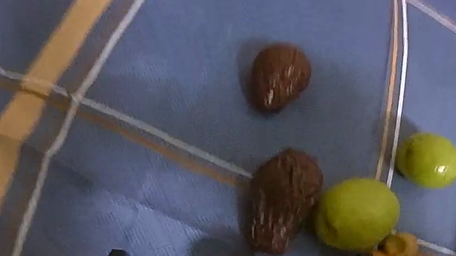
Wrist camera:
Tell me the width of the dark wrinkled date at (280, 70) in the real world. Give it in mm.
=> 35 millimeters.
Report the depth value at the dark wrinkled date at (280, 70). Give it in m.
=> 0.186 meters.
